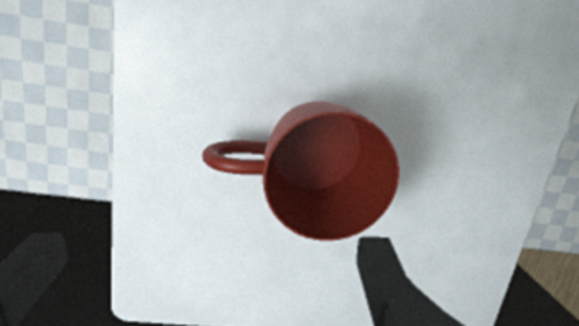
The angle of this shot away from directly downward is 19°.
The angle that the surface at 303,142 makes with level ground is 0°.
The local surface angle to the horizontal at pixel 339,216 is 86°.
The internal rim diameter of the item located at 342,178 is 79 millimetres.
